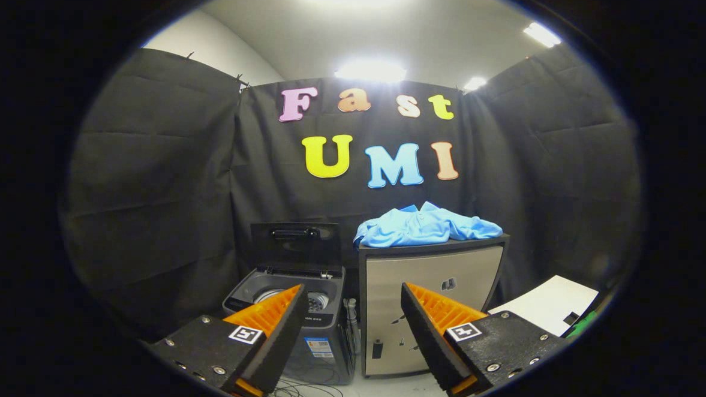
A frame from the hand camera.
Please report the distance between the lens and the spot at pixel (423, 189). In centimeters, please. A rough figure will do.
122 cm from the camera.
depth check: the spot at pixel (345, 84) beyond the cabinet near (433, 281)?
yes
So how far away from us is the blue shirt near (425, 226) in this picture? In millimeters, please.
497 mm or so.
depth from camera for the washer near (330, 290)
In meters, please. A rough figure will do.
Approximately 0.62 m.
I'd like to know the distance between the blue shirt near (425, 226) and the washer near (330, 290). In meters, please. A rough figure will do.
It's about 0.41 m.
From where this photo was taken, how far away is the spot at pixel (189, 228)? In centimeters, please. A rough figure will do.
Approximately 70 cm.
